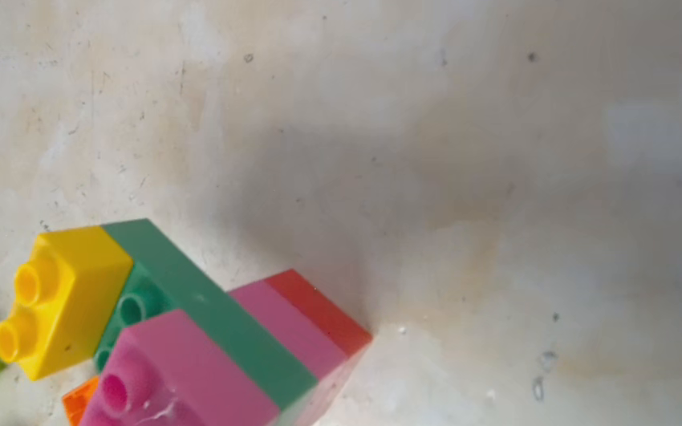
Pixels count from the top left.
depth of pixel <538, 51>
Answer:
0.144 metres
depth of pixel <107, 323>
Answer:
0.125 metres
depth of pixel <103, 297>
Answer:
0.118 metres
depth of pixel <474, 250>
Answer:
0.153 metres
depth of pixel <574, 334>
Answer:
0.147 metres
depth of pixel <598, 57>
Answer:
0.140 metres
Tell me if pixel <383, 355> is beyond 0.1 metres from the camera.
Answer:
yes
how far apart pixel <107, 323> and pixel <538, 51>
Answer:
0.121 metres
